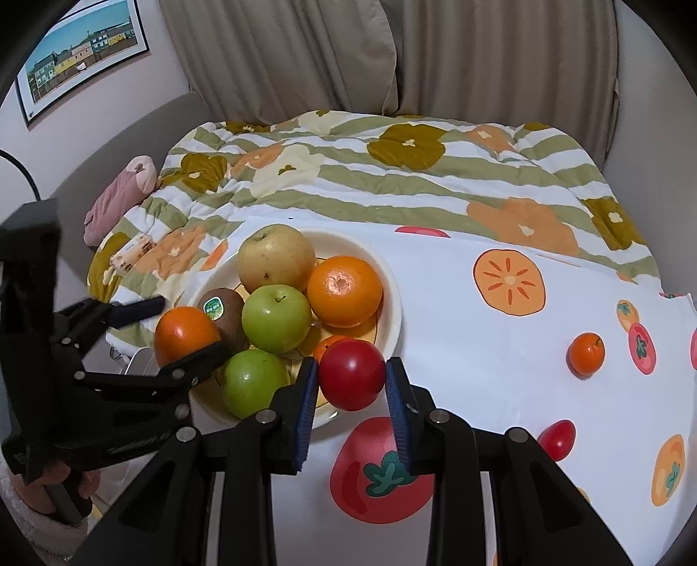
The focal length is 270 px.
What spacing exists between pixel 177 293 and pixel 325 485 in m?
0.591

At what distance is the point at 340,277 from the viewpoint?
196mm

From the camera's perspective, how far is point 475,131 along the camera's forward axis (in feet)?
2.499

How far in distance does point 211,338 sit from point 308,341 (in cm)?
8.0

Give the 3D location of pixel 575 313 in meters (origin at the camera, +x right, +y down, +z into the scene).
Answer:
(0.224, 0.016, 0.195)

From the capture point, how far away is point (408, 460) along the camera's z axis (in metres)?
0.065

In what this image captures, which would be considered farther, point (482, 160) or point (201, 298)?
point (482, 160)

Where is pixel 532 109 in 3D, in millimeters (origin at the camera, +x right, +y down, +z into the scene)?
(798, -819, 728)

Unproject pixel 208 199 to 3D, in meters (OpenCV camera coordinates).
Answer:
(-0.467, -0.328, 0.763)

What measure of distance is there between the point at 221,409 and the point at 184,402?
73mm

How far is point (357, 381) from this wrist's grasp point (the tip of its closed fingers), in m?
0.024

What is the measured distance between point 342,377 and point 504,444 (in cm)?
6.8

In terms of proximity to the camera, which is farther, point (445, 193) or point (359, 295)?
point (445, 193)

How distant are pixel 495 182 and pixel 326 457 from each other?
698mm

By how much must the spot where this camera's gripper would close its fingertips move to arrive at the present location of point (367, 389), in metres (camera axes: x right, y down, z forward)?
(0.007, 0.002, -0.022)

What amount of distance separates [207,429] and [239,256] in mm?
155

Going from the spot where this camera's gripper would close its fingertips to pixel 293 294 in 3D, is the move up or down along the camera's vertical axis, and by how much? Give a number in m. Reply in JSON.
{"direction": "up", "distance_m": 0.039}

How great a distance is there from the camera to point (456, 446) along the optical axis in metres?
0.061

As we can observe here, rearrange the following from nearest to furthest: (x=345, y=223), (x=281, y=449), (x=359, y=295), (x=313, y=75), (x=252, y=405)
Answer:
1. (x=281, y=449)
2. (x=252, y=405)
3. (x=359, y=295)
4. (x=345, y=223)
5. (x=313, y=75)

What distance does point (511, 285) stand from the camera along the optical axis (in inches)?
8.91

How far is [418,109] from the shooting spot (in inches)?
36.87

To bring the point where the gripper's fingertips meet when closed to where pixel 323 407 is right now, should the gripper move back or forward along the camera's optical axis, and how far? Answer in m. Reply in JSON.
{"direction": "forward", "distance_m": 0.033}

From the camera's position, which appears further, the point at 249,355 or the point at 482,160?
the point at 482,160

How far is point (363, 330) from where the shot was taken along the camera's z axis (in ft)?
0.706

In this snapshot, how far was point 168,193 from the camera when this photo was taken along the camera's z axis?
73.4 centimetres

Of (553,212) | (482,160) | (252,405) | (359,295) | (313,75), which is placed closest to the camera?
(252,405)

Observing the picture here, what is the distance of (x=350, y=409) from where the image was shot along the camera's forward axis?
0.111m
